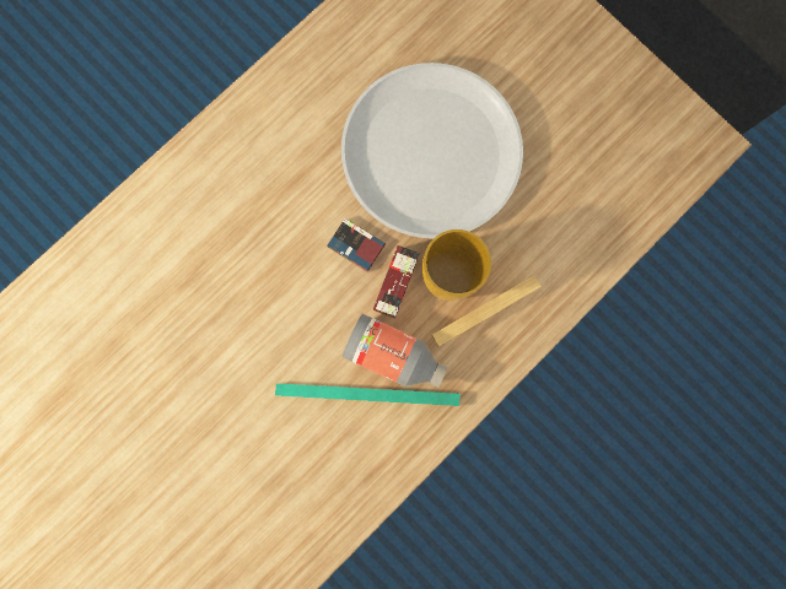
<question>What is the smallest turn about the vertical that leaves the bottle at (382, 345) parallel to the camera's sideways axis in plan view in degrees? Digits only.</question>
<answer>25</answer>
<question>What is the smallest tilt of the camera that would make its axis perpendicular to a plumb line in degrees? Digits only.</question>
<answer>82</answer>
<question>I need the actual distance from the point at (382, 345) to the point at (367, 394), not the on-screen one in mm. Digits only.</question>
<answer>83</answer>
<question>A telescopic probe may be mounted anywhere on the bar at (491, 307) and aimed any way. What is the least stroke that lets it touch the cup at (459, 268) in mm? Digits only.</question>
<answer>21</answer>
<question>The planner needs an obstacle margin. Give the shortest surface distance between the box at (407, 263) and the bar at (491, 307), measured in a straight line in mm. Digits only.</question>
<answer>55</answer>
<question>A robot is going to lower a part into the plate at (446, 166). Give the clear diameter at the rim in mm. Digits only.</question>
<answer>244</answer>
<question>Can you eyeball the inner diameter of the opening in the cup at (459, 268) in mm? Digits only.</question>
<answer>78</answer>
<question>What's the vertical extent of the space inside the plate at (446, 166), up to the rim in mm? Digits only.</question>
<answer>20</answer>
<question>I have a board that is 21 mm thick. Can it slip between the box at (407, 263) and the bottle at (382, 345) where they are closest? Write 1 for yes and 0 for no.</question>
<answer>0</answer>
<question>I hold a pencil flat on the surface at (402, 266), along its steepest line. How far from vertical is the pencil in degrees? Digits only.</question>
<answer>90</answer>
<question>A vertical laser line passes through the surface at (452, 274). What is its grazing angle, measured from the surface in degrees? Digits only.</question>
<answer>90</answer>
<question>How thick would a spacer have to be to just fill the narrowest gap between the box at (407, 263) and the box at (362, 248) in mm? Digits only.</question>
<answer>17</answer>
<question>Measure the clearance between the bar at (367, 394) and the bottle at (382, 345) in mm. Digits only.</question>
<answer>10</answer>
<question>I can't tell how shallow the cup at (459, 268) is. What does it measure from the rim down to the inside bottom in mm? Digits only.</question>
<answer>95</answer>
